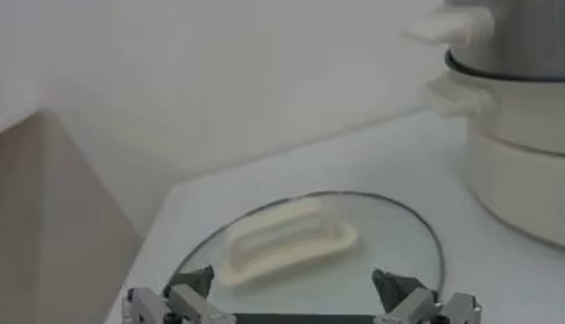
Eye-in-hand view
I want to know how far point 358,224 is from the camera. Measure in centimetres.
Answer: 44.3 cm
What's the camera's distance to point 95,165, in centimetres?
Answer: 71.0 cm
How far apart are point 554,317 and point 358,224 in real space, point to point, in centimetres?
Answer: 20.1 cm
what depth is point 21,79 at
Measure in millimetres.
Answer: 653 mm
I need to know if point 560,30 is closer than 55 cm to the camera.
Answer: Yep
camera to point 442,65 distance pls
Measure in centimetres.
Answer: 64.8 cm
